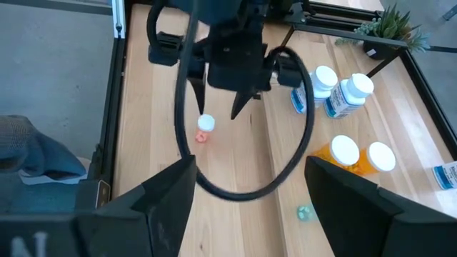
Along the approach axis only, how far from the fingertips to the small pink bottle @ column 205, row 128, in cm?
Around 23.5 cm
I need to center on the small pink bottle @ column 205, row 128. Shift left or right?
Left
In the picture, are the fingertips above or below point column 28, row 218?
Above
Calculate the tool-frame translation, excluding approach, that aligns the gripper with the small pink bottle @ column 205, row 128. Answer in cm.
4.5 cm to the left; 7.1 cm down
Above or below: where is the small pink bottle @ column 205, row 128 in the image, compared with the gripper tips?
Above
